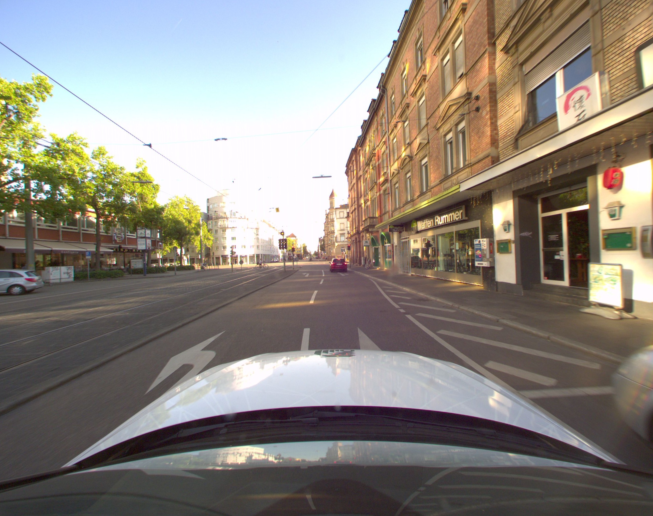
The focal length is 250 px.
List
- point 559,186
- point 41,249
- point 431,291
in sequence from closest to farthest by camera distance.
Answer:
point 559,186 < point 431,291 < point 41,249

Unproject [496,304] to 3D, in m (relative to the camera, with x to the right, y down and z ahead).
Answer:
(4.78, 1.29, 6.85)

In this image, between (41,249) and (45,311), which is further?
(41,249)

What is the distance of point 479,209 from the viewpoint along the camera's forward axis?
953 centimetres

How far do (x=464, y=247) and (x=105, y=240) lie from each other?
134 feet

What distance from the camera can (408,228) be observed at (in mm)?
16688

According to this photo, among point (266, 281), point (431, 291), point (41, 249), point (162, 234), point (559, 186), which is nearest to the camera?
point (559, 186)

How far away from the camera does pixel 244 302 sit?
8828mm

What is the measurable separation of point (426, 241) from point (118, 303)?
1766 centimetres

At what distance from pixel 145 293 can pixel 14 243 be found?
21.4 m

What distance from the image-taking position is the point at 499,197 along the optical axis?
8.55 metres

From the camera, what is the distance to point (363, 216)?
107 ft

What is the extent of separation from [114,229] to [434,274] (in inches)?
1570

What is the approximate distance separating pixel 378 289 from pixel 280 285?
18.6 feet

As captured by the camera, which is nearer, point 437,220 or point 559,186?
point 559,186

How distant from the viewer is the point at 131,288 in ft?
54.1

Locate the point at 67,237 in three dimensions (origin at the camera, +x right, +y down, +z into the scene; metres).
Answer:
(-28.24, -2.20, 27.52)

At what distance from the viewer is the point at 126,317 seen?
666cm

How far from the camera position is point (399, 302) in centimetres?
802

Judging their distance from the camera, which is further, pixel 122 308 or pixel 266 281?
pixel 266 281

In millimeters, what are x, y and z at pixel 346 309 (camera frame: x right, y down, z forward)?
(584, 1473, 7127)

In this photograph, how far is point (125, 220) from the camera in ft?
95.5

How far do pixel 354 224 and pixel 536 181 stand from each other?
31.1m
